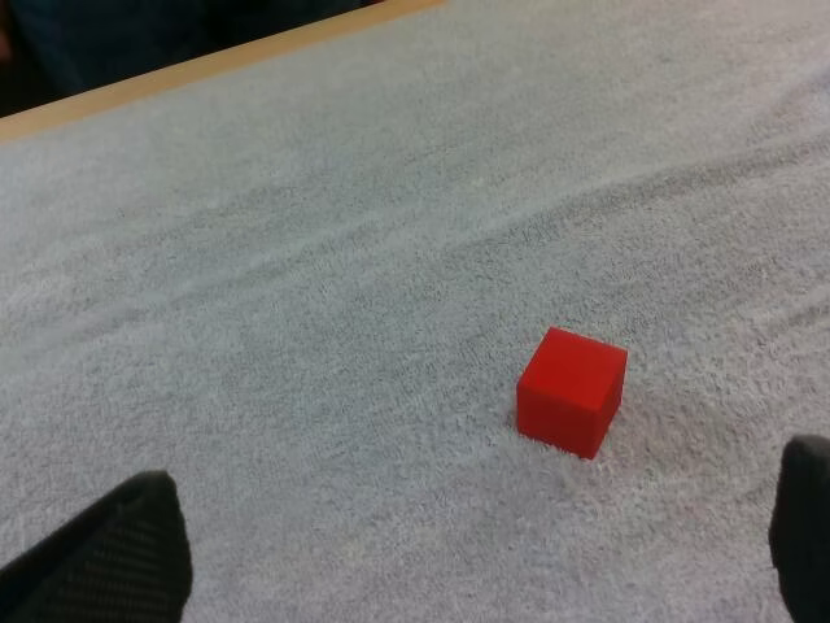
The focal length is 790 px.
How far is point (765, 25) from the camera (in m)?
0.63
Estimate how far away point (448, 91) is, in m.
0.61
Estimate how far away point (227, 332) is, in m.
0.45
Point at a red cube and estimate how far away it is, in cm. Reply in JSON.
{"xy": [571, 391], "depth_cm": 34.6}
